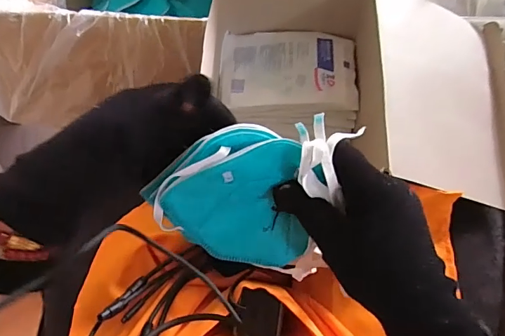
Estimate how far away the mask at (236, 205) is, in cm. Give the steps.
Edges: (141, 193), (311, 243)
True size ≈ 13.7 cm
Size in the image = √((311 - 141)² + (243 - 193)²) = 177 px
Focal length ≈ 410 px
Depth = focal length × true size / size in the image = 410 × 13.7 / 177 = 31.7 cm
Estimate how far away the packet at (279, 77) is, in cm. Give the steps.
Edges: (219, 72), (355, 71)
True size ≈ 19.4 cm
Size in the image = √((355 - 219)² + (72 - 71)²) = 136 px
Depth = focal length × true size / size in the image = 410 × 19.4 / 136 = 58.5 cm
